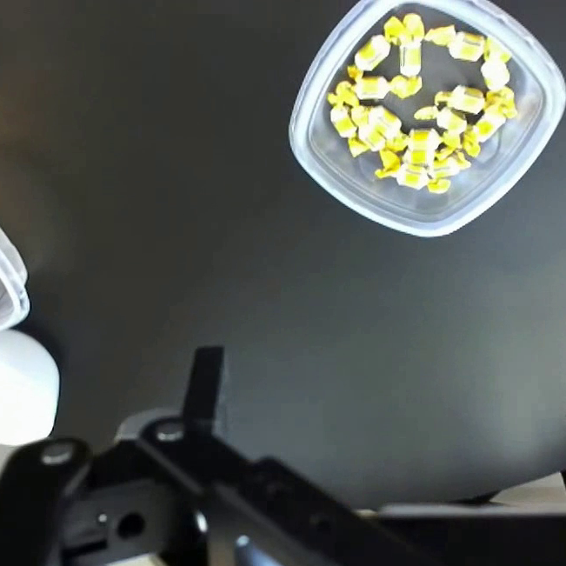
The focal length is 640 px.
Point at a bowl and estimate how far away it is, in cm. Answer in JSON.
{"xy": [428, 223], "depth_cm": 55.2}
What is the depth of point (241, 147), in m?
0.56
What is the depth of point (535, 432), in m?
0.71
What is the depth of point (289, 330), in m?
0.68
